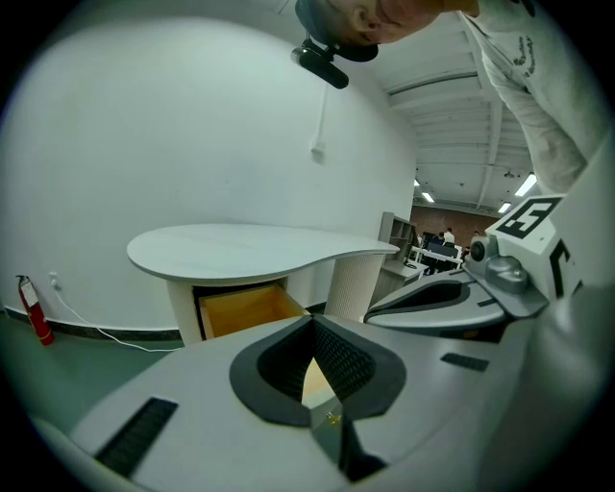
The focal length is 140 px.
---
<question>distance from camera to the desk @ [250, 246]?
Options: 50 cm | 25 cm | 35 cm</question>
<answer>35 cm</answer>
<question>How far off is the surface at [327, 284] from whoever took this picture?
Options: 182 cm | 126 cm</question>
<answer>126 cm</answer>
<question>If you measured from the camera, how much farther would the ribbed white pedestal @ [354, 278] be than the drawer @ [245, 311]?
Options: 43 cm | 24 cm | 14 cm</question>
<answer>43 cm</answer>
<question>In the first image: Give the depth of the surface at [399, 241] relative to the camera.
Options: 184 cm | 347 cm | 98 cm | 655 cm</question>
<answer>184 cm</answer>
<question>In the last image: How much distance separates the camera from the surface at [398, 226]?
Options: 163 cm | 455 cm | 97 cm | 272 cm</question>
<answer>163 cm</answer>
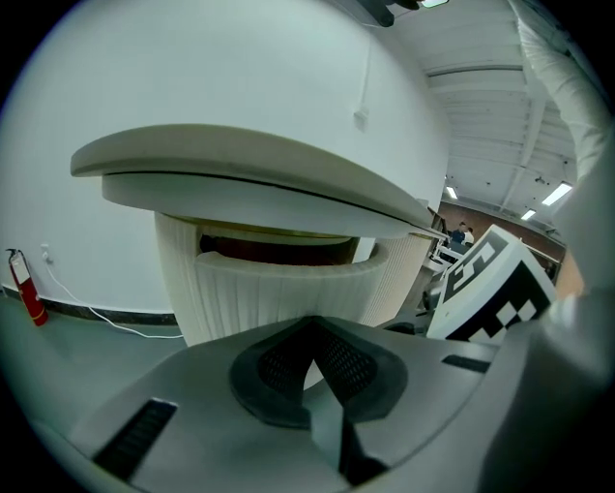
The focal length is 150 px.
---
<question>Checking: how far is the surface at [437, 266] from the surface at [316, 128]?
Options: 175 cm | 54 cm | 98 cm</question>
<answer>175 cm</answer>
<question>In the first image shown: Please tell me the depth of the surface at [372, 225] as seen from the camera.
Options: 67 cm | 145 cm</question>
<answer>145 cm</answer>
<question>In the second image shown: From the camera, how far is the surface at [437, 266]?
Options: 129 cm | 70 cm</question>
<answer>129 cm</answer>
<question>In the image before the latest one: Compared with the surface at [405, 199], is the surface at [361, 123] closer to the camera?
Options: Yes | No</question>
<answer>Yes</answer>
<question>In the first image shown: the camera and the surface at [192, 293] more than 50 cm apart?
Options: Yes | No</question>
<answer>No</answer>
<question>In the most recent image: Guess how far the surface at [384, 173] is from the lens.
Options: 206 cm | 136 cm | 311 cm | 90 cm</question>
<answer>90 cm</answer>
